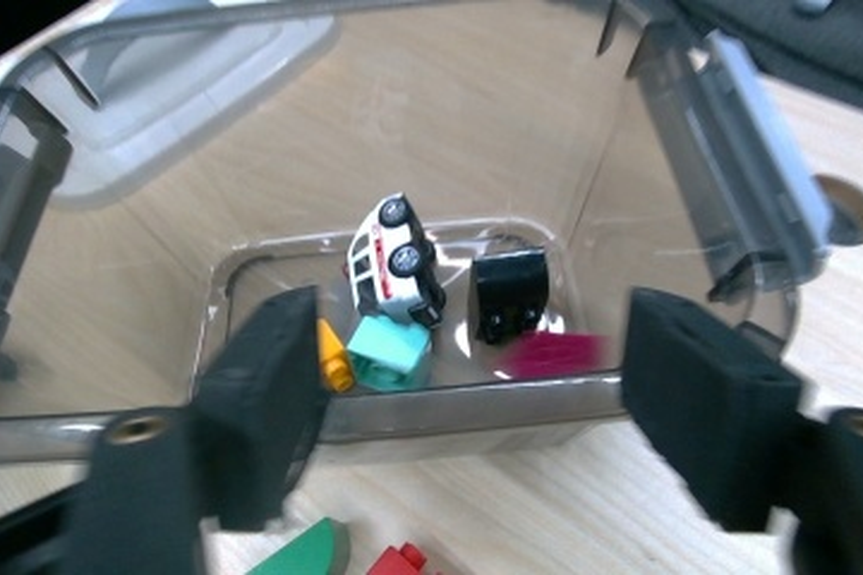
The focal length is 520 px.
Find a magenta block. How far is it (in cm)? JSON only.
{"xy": [552, 355], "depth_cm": 24.0}
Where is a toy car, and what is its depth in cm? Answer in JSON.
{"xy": [399, 257], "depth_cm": 23.2}
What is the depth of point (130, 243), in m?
0.235
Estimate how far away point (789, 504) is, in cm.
6.7
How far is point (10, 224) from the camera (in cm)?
17.4
